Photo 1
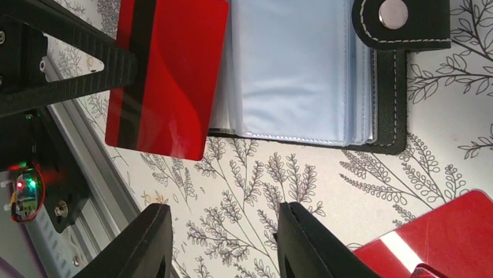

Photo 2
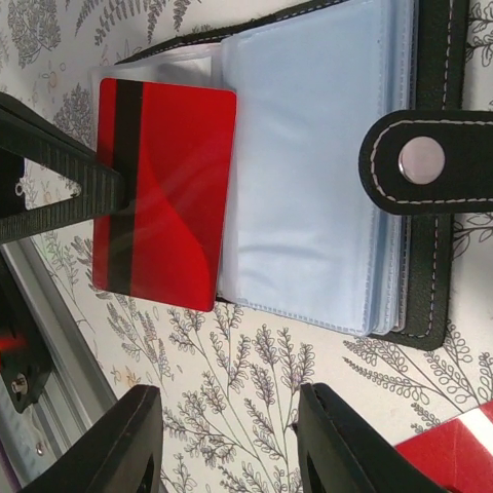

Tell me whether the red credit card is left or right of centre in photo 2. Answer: left
